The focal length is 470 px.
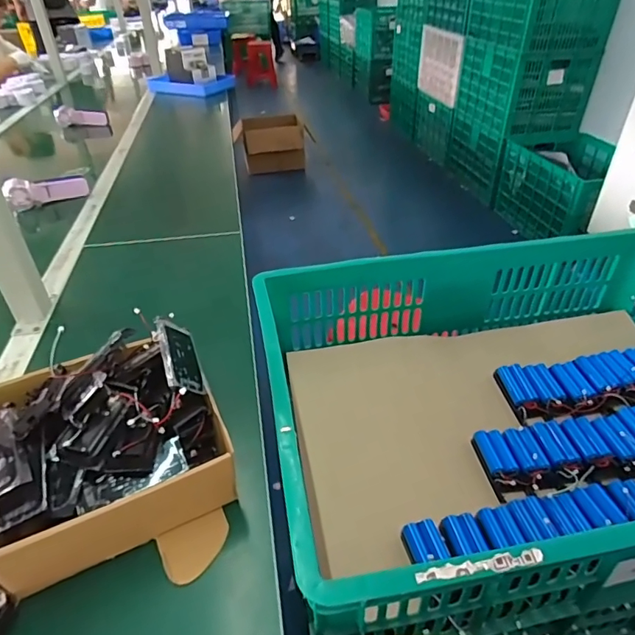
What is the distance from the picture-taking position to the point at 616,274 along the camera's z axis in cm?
79.1

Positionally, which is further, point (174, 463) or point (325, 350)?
point (325, 350)

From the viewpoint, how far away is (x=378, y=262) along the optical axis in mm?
704

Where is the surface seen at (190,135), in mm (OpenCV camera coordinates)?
(-629, -903, 2316)

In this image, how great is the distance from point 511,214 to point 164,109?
1.833 meters

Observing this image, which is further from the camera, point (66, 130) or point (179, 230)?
point (179, 230)

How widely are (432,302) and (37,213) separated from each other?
36.04 inches

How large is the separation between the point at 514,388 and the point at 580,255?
0.871 ft

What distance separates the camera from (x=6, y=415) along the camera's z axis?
428 millimetres

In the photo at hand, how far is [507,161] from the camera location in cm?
254.1

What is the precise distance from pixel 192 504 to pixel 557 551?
0.312 meters

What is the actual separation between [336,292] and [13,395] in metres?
0.435

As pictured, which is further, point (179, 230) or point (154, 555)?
point (179, 230)

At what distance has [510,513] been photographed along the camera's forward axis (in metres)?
0.525

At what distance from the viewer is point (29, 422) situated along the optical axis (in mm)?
412

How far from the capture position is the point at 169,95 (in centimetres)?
205.3

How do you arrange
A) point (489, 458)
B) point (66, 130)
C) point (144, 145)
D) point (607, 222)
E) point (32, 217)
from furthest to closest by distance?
point (144, 145), point (607, 222), point (66, 130), point (32, 217), point (489, 458)

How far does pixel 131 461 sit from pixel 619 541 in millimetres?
418

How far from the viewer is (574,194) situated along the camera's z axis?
2.034 m

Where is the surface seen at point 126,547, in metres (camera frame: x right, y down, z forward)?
(-0.170, 0.205, 0.414)

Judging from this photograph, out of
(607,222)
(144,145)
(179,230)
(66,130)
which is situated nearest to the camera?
(66,130)

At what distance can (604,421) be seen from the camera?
62.6 centimetres

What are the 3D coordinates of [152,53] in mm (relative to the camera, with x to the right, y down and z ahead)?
(-830, -1332, 2362)
